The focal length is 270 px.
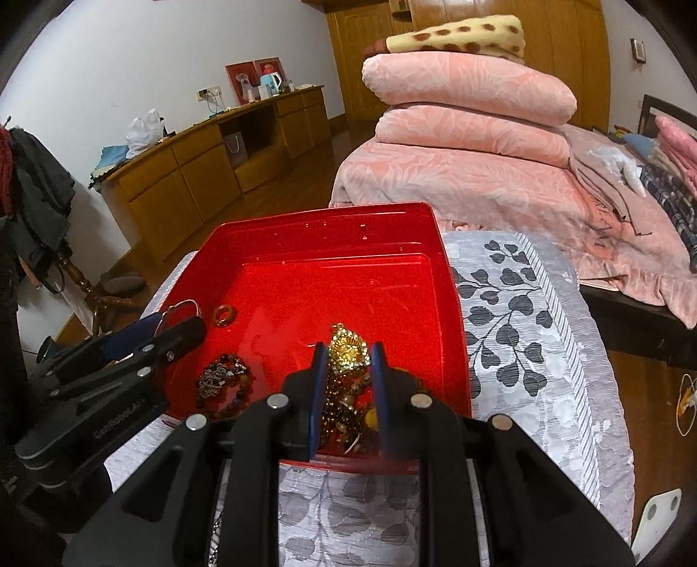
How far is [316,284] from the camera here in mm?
293

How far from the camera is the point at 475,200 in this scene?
21.75 inches

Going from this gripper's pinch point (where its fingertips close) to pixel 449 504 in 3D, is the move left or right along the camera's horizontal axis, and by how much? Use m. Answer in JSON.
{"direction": "right", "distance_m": 0.019}

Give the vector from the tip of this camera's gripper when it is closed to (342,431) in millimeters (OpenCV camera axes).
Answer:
(-6, 65, 40)

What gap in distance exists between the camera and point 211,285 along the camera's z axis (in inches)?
10.92

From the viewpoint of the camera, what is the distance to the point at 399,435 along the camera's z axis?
6.5 cm

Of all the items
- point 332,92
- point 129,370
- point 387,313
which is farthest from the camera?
point 332,92

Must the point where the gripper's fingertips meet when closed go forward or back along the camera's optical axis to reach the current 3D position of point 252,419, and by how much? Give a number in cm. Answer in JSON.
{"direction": "back", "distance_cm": 6.4}

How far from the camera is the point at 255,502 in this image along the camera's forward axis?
0.127 feet

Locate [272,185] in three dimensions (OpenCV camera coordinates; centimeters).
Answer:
(-56.9, -74.6, 183.2)

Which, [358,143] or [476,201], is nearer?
[476,201]

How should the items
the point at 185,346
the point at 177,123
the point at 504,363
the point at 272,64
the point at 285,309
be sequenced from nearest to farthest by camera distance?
the point at 185,346 → the point at 504,363 → the point at 285,309 → the point at 177,123 → the point at 272,64

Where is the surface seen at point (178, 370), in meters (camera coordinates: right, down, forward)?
(-0.167, 0.082, 0.215)

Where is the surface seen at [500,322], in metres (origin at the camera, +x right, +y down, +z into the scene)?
(0.138, 0.033, 0.215)

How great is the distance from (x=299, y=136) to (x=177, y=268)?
2.152 meters

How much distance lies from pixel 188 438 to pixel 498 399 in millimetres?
199

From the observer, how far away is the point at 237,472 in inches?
1.80

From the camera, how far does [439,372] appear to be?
19.7 centimetres

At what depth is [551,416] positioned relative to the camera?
0.144 meters

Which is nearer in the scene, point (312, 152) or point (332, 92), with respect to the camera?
point (312, 152)

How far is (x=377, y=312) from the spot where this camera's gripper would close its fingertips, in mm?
125

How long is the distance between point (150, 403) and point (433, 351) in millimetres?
201

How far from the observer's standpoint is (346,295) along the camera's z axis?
274mm

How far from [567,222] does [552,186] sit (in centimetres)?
11.3

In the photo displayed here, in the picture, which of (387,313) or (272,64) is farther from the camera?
(272,64)

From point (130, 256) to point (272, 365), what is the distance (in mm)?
1892

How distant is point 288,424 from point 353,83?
411.0 centimetres
